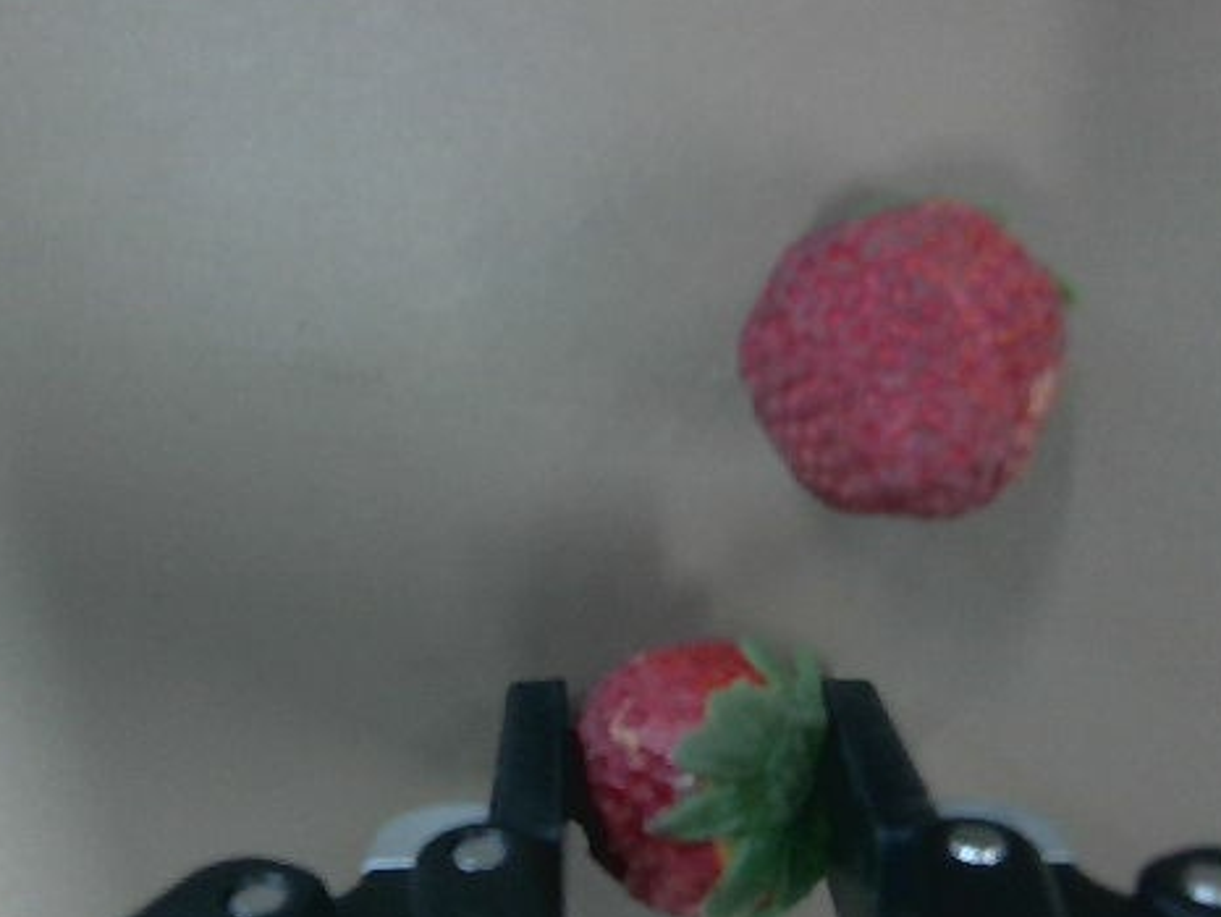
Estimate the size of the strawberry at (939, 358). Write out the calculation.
Physical size ≈ 3.0 cm
Endpoints: (739, 350), (1061, 363)
Apparent size = √((1061 - 739)² + (363 - 350)²) = 322 px
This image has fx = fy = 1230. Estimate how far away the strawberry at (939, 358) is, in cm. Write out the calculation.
Depth = focal length · physical size / apparent size = 1230 · 3.0 / 322 = 11.5 cm
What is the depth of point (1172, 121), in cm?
13.0
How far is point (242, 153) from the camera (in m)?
0.136
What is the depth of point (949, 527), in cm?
14.7
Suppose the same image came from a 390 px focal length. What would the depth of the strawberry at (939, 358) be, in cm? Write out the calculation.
Depth = focal length · physical size / apparent size = 390 · 3.0 / 322 = 3.6 cm
